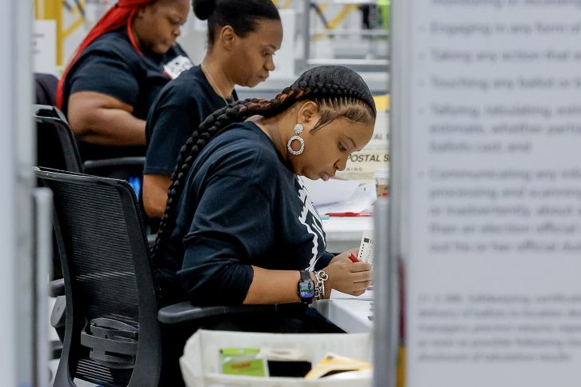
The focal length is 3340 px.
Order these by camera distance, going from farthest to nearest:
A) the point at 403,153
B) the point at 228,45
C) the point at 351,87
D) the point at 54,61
the point at 54,61 > the point at 228,45 > the point at 351,87 > the point at 403,153

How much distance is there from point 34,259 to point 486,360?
0.58 m

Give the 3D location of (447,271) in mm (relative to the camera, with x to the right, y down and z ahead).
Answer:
(196, 97, 4188)

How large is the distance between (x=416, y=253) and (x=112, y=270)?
11.0ft

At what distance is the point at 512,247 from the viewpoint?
4.19m

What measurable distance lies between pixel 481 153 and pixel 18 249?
593 mm

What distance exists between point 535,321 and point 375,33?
1444 centimetres

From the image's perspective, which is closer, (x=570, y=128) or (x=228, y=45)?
(x=570, y=128)

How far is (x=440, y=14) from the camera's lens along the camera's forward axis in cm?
412

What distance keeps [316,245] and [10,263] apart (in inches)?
125

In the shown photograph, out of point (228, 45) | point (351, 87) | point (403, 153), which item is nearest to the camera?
point (403, 153)

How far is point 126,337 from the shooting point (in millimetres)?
7521

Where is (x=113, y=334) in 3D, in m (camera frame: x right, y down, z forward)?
(-0.40, 0.32, 7.60)

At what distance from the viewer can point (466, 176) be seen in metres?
4.16

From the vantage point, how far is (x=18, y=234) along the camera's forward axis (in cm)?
419

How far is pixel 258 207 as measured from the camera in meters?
7.03

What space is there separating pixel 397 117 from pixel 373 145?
5.98 metres

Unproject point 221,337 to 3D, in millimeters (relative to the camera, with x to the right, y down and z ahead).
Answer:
(-111, 229, 5338)

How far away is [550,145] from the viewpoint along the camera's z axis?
4165 mm

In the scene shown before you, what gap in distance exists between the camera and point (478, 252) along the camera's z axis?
13.7 ft

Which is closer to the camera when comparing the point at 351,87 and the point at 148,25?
the point at 351,87

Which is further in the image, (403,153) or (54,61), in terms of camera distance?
(54,61)

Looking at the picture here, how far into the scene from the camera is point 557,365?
13.9ft
